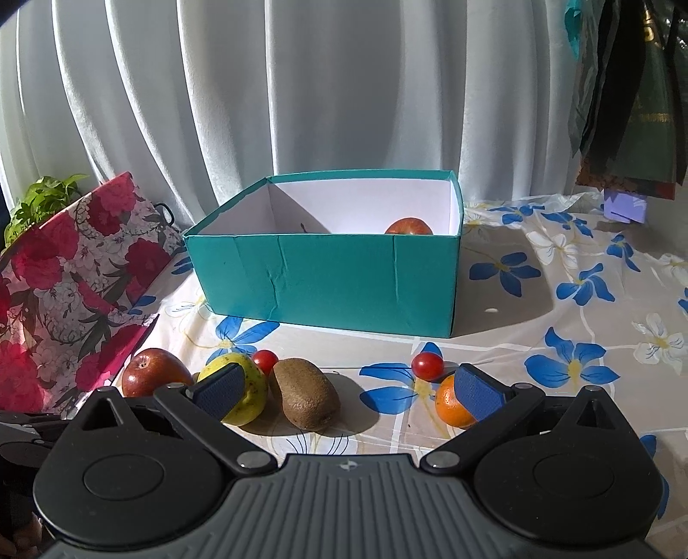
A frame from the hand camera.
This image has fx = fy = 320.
distance from the flowered tablecloth @ (559, 301) to the teal box @ (327, 280) is roughly 27.0 cm
distance from the surface at (157, 359) to the surface at (301, 191) is roughly 32.8 cm
distance from the surface at (306, 449) to the surface at (140, 411) is roughly 17.8 cm
distance from the surface at (580, 320) to the surface at (269, 209) is roughly 46.5 cm
The camera sees the flowered tablecloth @ (559, 301) at a depth of 31.9 cm.
The range from the camera to the teal box @ (327, 280) is 29.7 cm.
